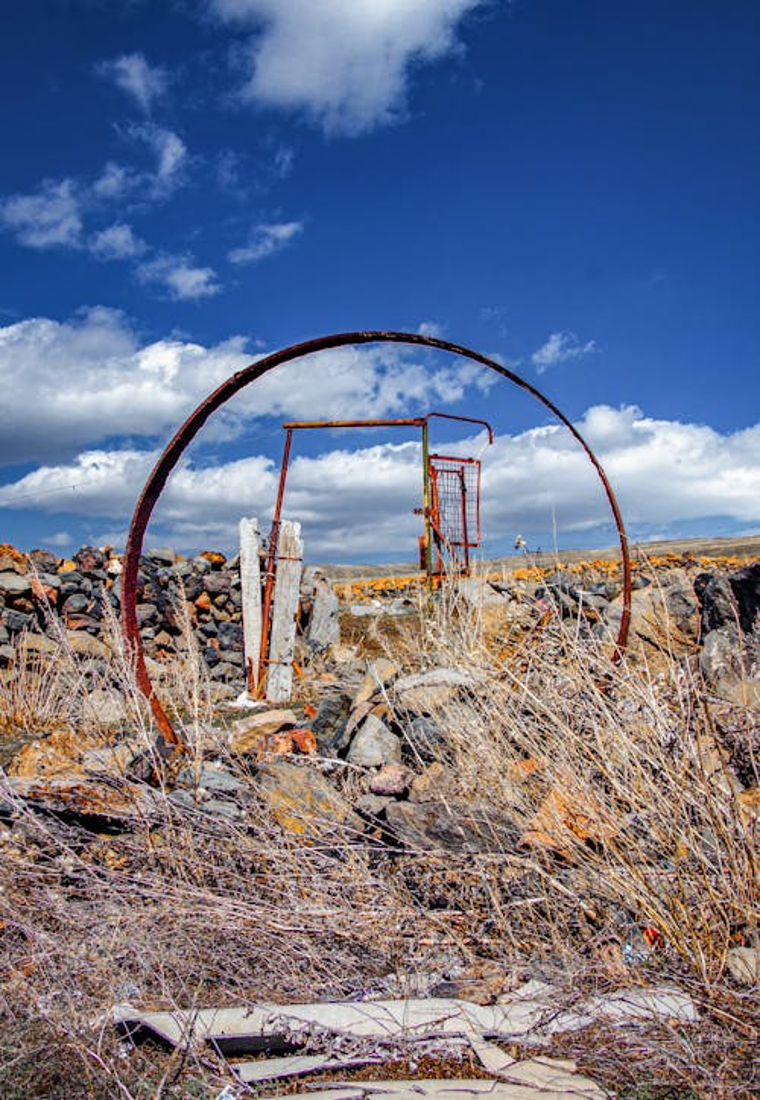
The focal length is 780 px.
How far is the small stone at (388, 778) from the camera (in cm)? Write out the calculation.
Endpoints: (368, 781), (413, 780)
Real size ≈ 24.1 cm
Size in pixels = √((413 − 368)² + (781 − 780)²) = 45 px
Depth = focal length × real size / size in pixels = 780 × 24.1 / 45 = 417.7 cm
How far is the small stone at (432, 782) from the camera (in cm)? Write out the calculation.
Endpoints: (411, 801), (452, 769)
Real size ≈ 27.6 cm
Size in pixels = √((452 − 411)² + (801 − 769)²) = 52 px
Depth = focal length × real size / size in pixels = 780 × 27.6 / 52 = 414.0 cm
